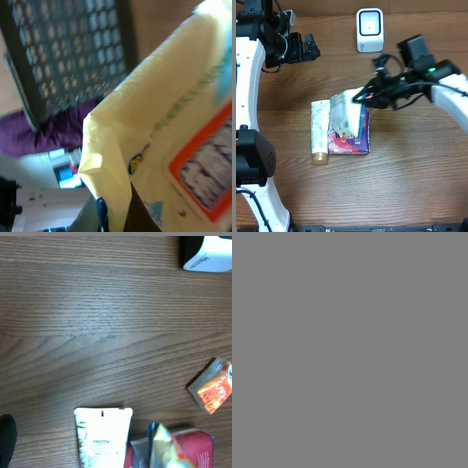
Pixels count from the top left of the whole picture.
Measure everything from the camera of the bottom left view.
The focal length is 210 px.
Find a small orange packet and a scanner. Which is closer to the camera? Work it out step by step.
Small orange packet: at (214, 385), depth ≈ 30.3 cm
Scanner: at (221, 251), depth ≈ 26.0 cm
Comparison: 26.0 < 30.3
Answer: scanner
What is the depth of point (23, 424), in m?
0.088
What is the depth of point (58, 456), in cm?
27.7
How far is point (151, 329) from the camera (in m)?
0.303
